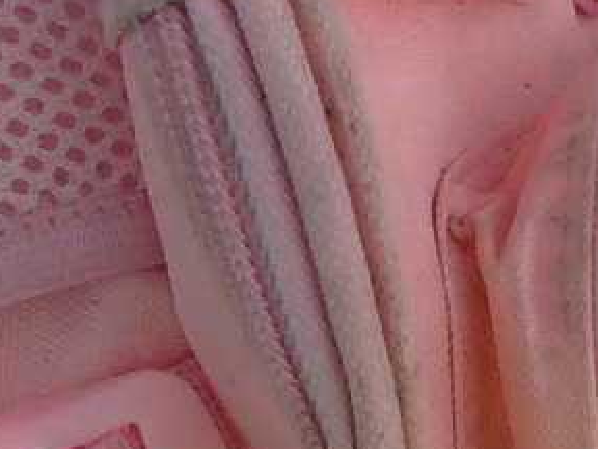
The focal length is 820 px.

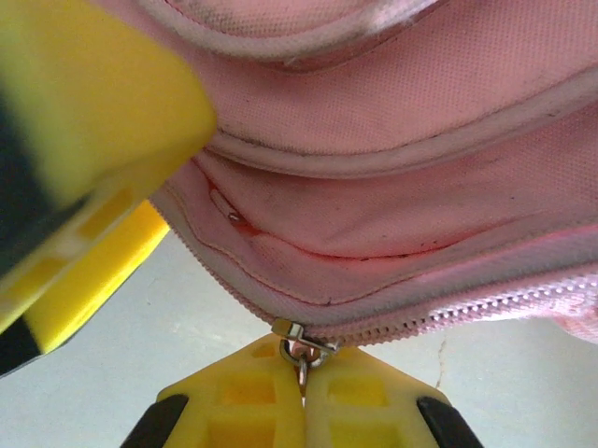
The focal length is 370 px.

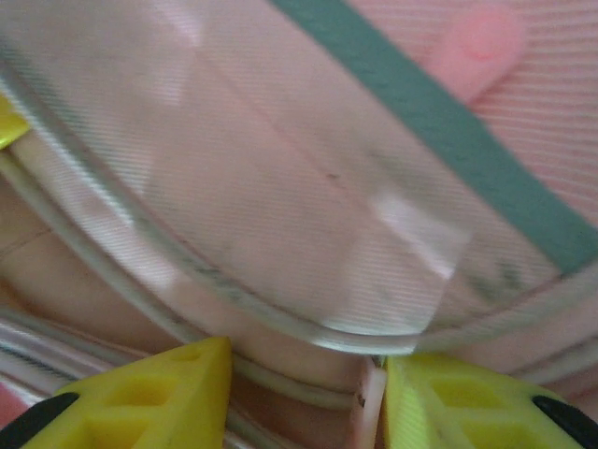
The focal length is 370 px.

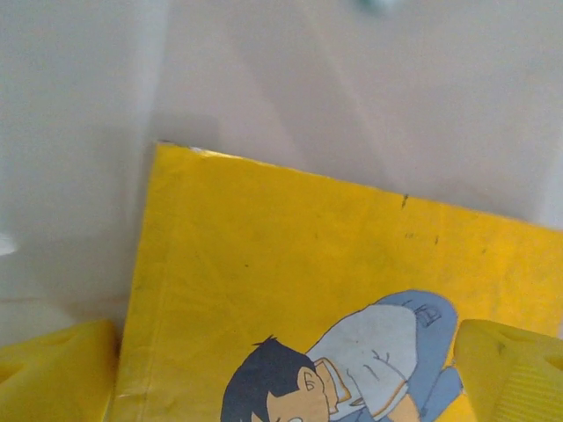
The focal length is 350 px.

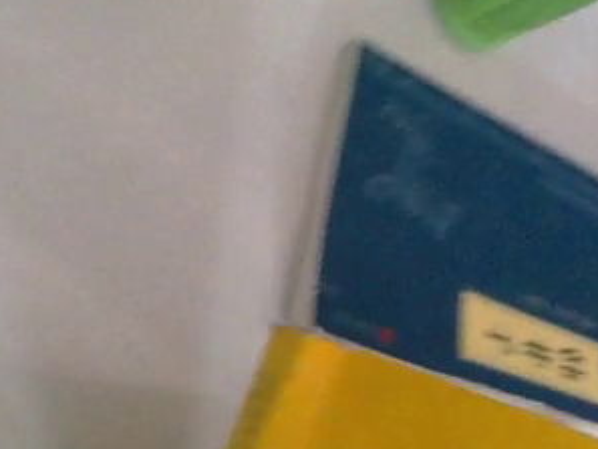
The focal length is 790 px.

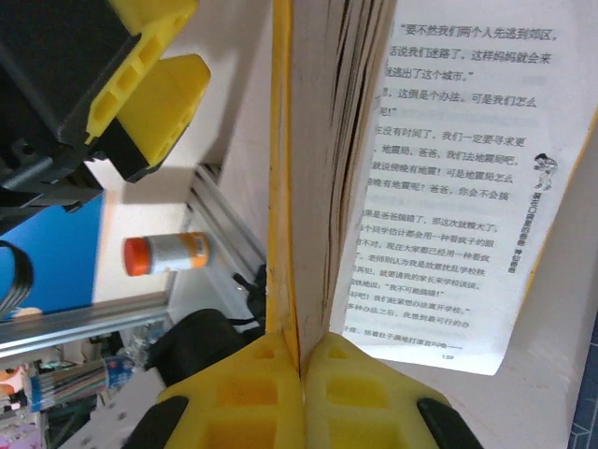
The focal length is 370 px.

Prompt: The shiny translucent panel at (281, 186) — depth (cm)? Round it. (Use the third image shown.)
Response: 7 centimeters.

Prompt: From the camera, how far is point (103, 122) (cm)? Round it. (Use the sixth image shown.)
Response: 12 centimeters.

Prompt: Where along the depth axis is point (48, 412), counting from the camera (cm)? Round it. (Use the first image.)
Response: 10 centimeters.

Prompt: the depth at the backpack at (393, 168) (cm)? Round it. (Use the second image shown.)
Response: 7 centimeters.

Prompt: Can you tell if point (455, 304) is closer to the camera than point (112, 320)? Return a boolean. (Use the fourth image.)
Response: False

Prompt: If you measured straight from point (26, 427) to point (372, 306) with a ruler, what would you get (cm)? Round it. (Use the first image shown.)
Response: 5 centimeters.

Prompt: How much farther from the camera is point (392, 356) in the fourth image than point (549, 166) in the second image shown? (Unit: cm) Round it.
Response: 4 centimeters.

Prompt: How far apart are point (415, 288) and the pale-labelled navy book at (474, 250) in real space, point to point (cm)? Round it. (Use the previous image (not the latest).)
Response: 4 centimeters.

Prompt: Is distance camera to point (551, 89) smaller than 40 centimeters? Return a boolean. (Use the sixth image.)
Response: True

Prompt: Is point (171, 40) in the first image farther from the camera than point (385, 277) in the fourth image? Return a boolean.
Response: False

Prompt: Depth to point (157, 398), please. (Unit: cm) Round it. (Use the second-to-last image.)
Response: 27 centimeters.

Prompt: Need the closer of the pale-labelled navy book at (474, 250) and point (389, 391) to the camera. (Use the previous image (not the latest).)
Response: Point (389, 391).

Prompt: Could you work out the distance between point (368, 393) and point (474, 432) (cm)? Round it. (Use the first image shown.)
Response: 5 centimeters.

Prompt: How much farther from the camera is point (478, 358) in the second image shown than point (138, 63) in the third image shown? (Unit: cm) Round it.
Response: 6 centimeters.

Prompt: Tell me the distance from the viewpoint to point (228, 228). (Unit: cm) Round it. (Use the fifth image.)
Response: 30 centimeters.

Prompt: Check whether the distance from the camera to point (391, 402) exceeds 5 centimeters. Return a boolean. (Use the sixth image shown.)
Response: True

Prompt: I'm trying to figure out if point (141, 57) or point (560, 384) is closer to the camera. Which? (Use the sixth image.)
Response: Point (141, 57).

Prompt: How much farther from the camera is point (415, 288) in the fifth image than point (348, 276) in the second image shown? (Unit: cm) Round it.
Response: 25 centimeters.

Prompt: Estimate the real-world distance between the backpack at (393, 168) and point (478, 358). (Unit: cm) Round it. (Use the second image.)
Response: 11 centimeters.

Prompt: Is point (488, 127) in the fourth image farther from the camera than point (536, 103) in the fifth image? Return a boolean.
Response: False

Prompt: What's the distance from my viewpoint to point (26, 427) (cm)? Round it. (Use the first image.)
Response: 10 centimeters.

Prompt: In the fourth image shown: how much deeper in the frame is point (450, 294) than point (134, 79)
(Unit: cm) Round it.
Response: 3 centimeters.

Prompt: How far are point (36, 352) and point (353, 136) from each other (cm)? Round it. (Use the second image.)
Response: 10 centimeters.

